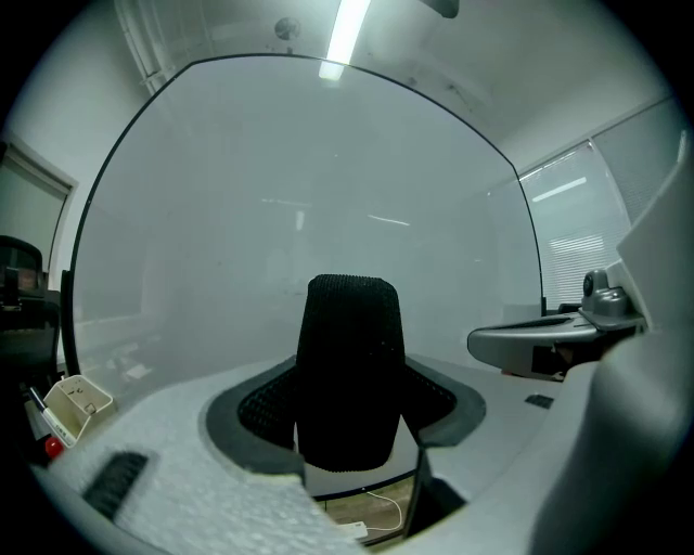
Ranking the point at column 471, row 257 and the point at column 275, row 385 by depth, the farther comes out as the point at column 471, row 257.
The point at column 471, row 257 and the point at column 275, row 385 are 11.8 inches apart.
